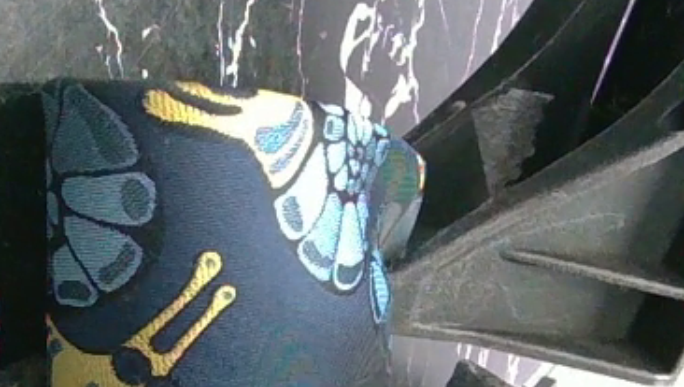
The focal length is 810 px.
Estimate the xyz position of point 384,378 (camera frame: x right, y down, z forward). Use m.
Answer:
(0.007, 0.030, 0.129)

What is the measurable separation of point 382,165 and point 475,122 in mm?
93

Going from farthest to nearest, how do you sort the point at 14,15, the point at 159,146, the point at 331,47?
1. the point at 331,47
2. the point at 14,15
3. the point at 159,146

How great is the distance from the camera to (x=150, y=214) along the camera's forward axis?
103 mm

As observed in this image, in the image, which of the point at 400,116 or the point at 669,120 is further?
the point at 400,116

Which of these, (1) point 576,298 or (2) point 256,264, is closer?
(2) point 256,264

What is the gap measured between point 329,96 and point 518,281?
72mm

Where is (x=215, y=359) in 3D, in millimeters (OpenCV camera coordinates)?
(-17, 22, 106)

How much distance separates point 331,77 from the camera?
8.81 inches

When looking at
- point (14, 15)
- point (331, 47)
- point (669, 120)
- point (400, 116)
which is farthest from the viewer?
point (400, 116)

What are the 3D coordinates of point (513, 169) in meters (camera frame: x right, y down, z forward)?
(0.046, -0.006, 0.228)

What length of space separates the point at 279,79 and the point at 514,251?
69 mm

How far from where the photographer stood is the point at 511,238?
186 mm

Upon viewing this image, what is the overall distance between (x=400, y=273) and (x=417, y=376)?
0.567 ft

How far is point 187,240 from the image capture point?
104 millimetres

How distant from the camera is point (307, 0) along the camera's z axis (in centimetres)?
20.6

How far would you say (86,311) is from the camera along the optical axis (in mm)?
107

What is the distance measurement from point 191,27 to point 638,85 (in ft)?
0.402

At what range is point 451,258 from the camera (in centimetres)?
18.2

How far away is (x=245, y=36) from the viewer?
0.605 ft

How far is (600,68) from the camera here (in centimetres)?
22.9

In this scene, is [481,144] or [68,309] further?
[481,144]

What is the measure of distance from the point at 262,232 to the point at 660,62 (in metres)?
0.150
